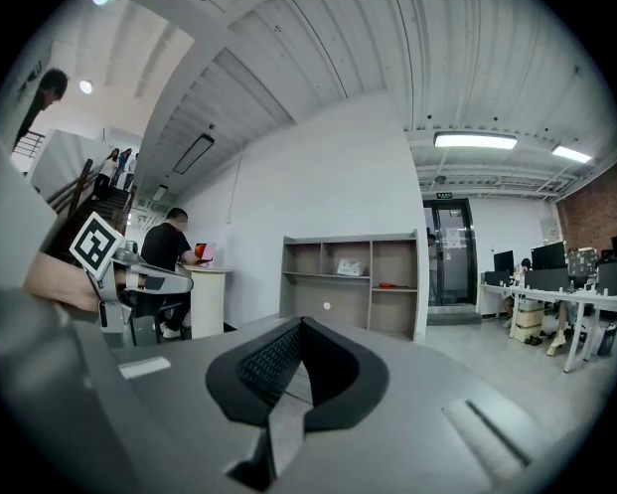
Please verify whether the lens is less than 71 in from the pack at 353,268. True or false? True.
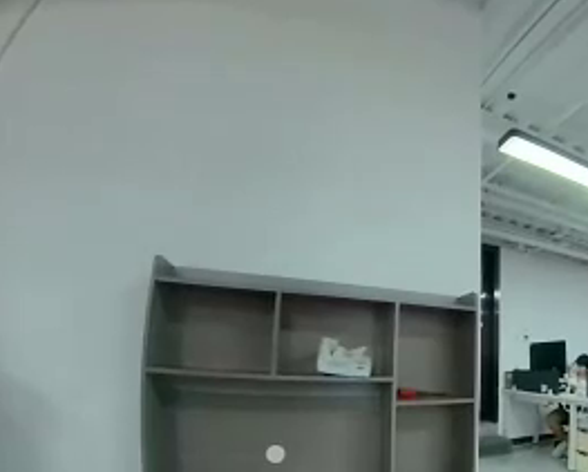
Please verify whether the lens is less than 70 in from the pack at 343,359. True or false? True.
